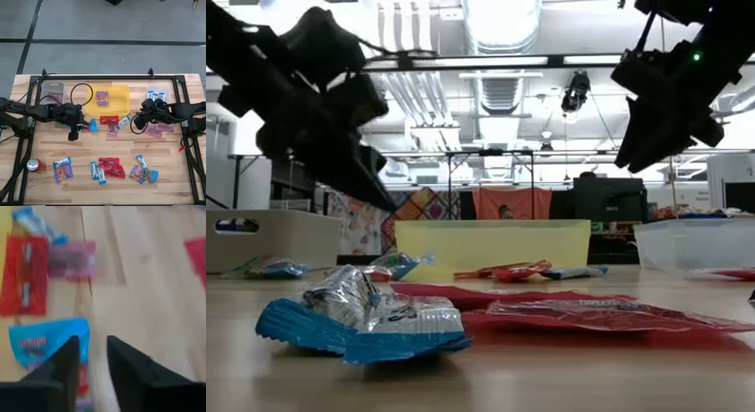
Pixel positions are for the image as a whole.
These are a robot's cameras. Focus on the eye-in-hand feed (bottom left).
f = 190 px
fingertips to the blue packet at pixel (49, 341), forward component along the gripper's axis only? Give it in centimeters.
3.2cm
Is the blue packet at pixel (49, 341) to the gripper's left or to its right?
left
